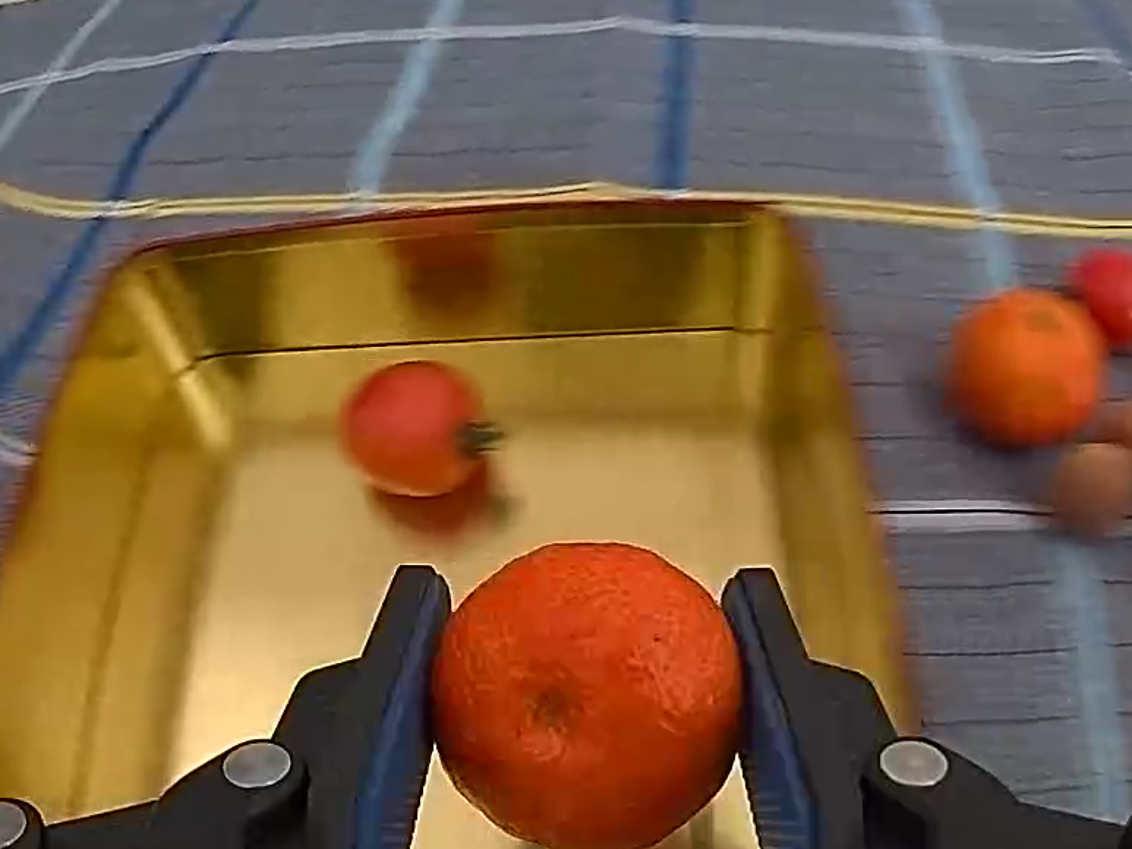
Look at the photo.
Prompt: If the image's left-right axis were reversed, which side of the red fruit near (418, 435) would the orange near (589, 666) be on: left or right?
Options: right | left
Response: left

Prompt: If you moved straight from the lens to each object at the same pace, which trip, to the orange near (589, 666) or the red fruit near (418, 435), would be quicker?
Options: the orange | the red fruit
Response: the orange

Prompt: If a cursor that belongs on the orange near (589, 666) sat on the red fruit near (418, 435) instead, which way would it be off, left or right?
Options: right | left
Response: left

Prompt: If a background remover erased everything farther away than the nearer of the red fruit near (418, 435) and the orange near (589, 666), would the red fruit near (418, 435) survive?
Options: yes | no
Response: no

